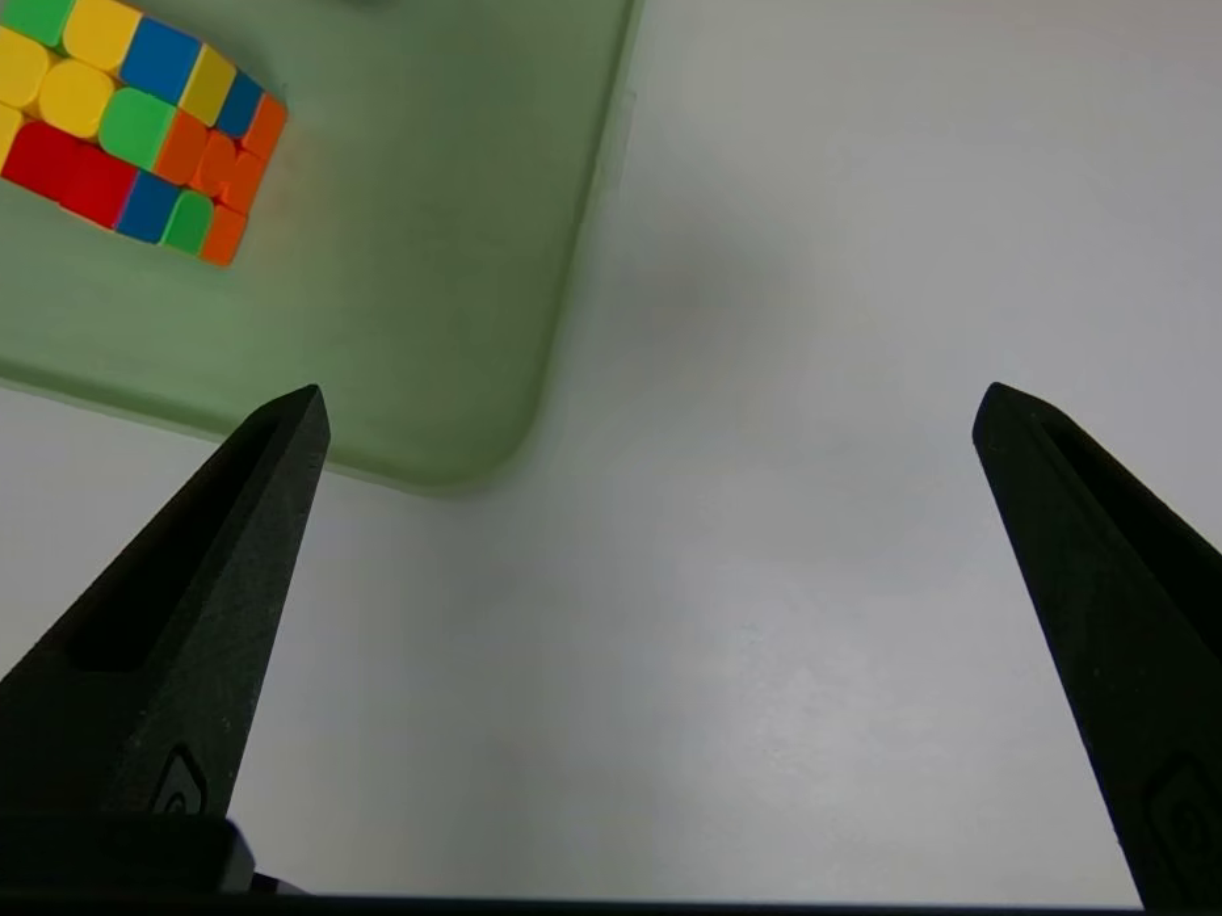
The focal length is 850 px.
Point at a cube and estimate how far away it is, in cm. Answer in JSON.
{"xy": [122, 116], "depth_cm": 22.0}
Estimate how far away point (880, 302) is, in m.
0.261
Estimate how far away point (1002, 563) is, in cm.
26.0
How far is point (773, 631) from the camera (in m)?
0.268
